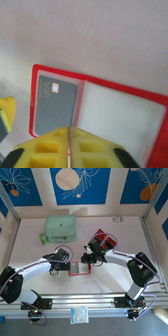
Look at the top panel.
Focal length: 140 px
What forward advance puts the fingertips level with the open card holder near (123,90)? Reply in plain English.
Answer:
Something like 4.1 centimetres.
Quick one: fingertip distance to the grey card near (55,105)? Reply in plain English.
Answer:
It's 7.8 centimetres.
If I want the fingers aimed exactly at the open card holder near (123,90), how do I shift them without going forward? Reply in plain English.
Answer:
Correction is 5.0 centimetres to the right and 1.1 centimetres up.
